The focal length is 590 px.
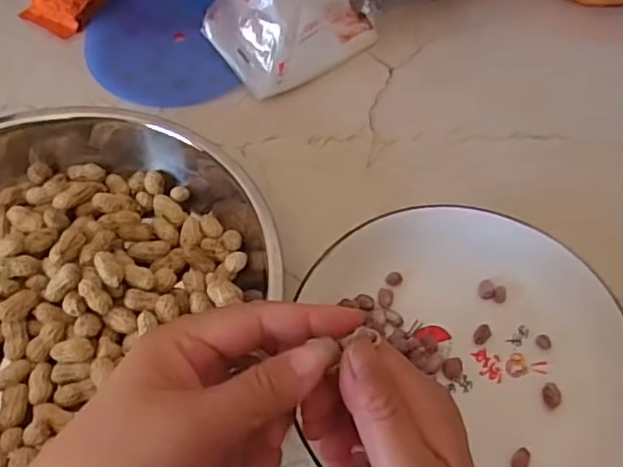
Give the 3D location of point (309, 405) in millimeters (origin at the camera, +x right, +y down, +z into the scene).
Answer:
(0, 72, 246)

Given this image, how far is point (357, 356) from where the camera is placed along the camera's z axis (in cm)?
22.8

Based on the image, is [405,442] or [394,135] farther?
[394,135]

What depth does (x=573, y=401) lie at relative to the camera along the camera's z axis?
33.6 centimetres

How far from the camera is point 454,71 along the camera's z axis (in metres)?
0.52

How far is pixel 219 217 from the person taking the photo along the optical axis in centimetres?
41.5

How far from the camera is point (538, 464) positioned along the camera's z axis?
32.0 cm

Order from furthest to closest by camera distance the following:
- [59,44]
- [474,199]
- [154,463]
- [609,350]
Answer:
[59,44] → [474,199] → [609,350] → [154,463]

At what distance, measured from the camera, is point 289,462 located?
13.27 inches

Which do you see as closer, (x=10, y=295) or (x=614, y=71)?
(x=10, y=295)

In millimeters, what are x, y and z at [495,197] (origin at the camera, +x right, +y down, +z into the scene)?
(138, -27, 435)

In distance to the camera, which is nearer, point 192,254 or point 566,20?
point 192,254

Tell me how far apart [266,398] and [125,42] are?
0.41m

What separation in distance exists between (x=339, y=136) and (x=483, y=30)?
0.20 meters

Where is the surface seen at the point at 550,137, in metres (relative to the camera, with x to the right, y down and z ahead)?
(0.189, -0.076, 0.458)

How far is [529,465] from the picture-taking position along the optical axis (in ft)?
1.06

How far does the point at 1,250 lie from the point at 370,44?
34.0 centimetres

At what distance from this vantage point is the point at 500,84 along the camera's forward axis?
508mm

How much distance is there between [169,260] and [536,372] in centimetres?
24.4

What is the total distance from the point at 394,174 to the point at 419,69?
4.85 inches

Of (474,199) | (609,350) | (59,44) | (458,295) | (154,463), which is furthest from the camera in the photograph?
(59,44)

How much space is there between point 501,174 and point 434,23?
0.623ft

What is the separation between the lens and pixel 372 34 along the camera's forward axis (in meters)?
0.53
